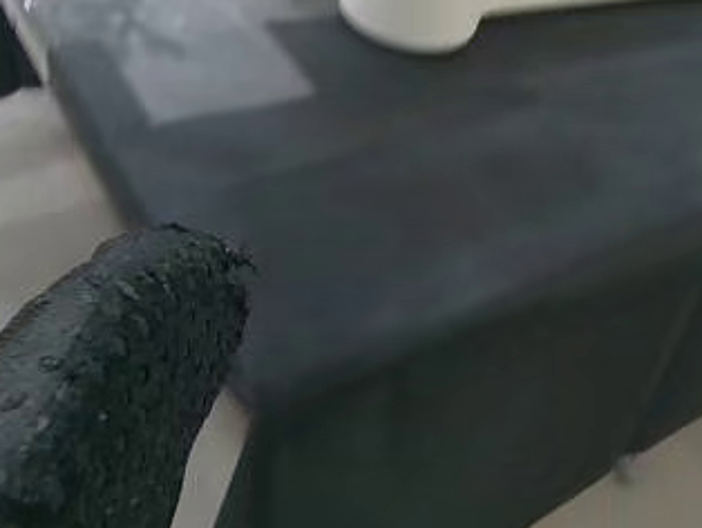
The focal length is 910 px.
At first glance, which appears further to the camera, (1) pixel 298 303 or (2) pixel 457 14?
(2) pixel 457 14

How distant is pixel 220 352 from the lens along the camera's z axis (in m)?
0.10

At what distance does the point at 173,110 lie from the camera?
255 mm

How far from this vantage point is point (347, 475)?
0.724ft

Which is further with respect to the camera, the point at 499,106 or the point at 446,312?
the point at 499,106

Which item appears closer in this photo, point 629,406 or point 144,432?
point 144,432

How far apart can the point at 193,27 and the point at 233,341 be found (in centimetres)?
20.2

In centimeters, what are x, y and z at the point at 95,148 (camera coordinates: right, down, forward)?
(-6.8, -3.0, 24.4)

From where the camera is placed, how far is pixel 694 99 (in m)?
0.31

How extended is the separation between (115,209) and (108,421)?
17.4 cm

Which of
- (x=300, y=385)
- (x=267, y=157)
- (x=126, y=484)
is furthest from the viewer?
(x=267, y=157)

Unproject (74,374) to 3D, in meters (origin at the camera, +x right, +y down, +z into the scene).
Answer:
(-0.020, 0.008, 0.070)

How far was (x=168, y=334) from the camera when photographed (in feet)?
0.28

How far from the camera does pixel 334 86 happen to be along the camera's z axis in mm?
276

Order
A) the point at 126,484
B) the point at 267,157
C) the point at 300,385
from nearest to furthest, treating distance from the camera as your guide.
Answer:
the point at 126,484 < the point at 300,385 < the point at 267,157

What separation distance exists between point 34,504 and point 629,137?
25.5 cm

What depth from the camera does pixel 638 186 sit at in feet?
0.88

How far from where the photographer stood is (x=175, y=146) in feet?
0.80

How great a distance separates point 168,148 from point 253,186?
0.03m

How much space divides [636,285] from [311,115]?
0.10m

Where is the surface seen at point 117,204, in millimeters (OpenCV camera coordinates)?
(-59, -15, 236)

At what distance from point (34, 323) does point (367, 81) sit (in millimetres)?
215

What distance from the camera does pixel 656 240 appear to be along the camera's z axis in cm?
25.3
